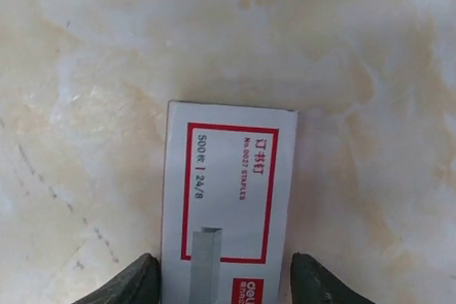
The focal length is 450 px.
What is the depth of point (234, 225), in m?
0.13
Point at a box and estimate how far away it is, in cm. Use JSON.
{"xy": [228, 171], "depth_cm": 12.9}
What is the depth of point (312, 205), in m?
0.15
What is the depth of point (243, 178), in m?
0.13
